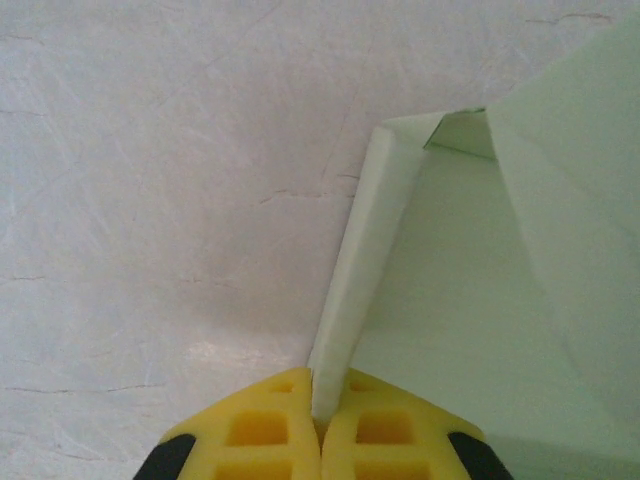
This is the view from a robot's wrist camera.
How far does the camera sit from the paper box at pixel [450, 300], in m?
0.11
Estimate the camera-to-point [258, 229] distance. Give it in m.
0.10
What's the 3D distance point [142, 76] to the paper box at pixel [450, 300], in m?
0.10
